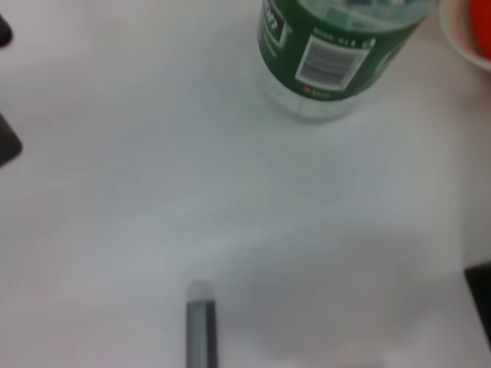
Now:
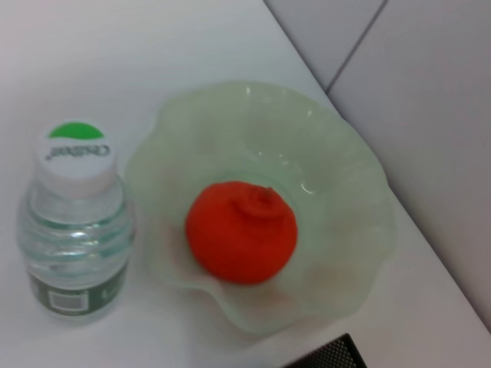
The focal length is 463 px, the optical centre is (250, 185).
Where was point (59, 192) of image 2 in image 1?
out of view
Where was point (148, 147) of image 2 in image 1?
out of view
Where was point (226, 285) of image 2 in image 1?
out of view
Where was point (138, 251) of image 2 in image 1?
hidden
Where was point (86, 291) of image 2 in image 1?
[372, 42]
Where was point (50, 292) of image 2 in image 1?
[311, 37]
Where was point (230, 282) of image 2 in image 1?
out of view
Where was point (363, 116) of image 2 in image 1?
out of view
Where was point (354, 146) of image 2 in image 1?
out of view
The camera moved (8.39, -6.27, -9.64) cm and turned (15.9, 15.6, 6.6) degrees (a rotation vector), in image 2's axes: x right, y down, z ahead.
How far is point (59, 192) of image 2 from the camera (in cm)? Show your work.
Same point in image 1: out of view, so can't triangulate
Depth by eye ≈ 19.1 cm
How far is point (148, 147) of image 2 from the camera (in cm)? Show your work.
Same point in image 1: out of view, so can't triangulate
Depth by eye ≈ 34.8 cm
